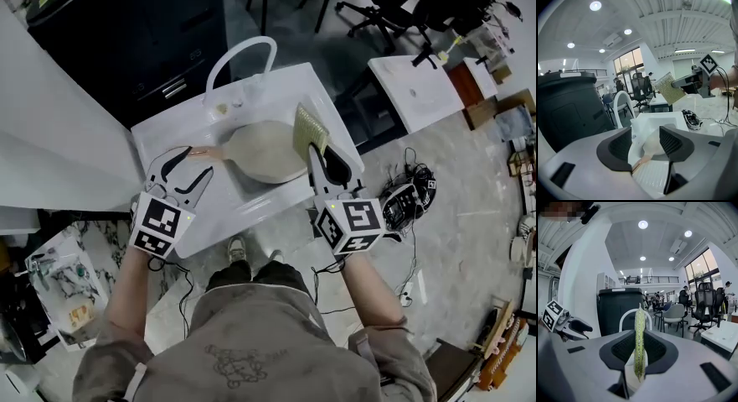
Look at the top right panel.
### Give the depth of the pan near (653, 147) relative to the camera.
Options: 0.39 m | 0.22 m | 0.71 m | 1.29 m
0.39 m

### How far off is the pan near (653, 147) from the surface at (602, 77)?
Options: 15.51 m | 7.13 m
7.13 m

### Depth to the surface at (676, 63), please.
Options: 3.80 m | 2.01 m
3.80 m

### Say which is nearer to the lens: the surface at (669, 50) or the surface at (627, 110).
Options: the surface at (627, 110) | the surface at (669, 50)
the surface at (627, 110)

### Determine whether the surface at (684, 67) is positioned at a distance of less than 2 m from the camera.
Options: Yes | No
No

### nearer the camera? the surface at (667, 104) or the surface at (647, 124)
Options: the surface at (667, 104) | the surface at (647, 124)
the surface at (647, 124)

